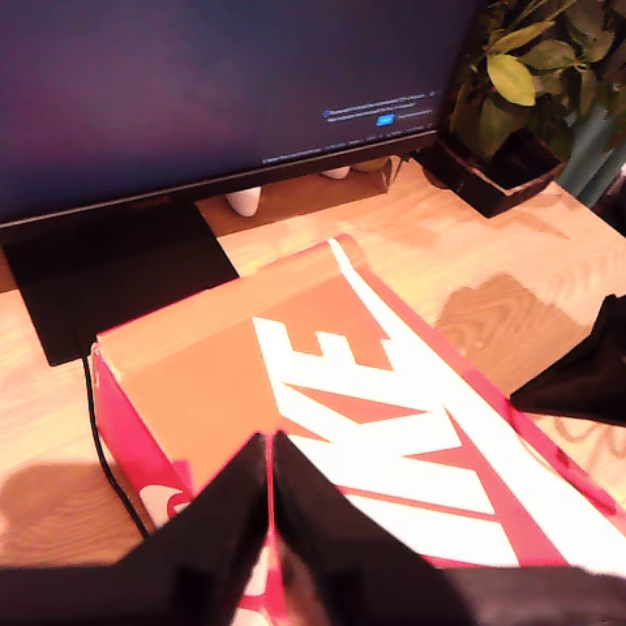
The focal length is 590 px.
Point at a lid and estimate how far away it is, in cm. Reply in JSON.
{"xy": [398, 391], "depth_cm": 37.5}
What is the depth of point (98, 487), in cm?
41.7
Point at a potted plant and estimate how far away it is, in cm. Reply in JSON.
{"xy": [532, 77], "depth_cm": 53.4}
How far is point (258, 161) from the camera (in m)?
0.451
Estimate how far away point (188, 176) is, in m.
0.428
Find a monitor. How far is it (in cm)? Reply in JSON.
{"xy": [121, 93], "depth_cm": 35.2}
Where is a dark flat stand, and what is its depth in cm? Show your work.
Location: (110, 268)
Opposite edges: (28, 309), (212, 233)
Size in the image = √((212 − 28)² + (309 − 233)²) = 199 px
Real size ≈ 18.5 cm
Distance = focal length × real size / size in the image = 590 × 18.5 / 199 = 54.8 cm
